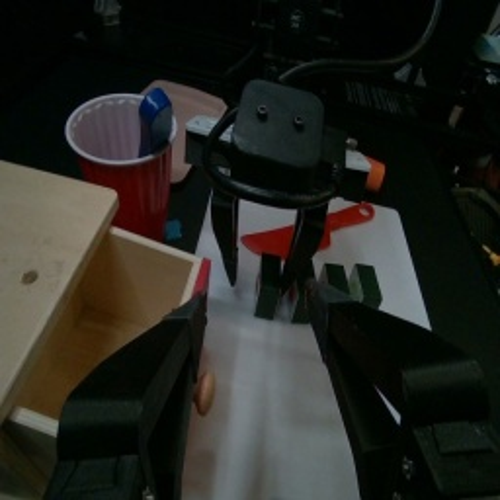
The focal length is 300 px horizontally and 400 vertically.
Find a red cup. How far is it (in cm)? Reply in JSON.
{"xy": [104, 133], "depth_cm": 30.9}
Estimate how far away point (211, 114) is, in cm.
52.0
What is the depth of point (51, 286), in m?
0.175
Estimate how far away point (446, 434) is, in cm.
7.0
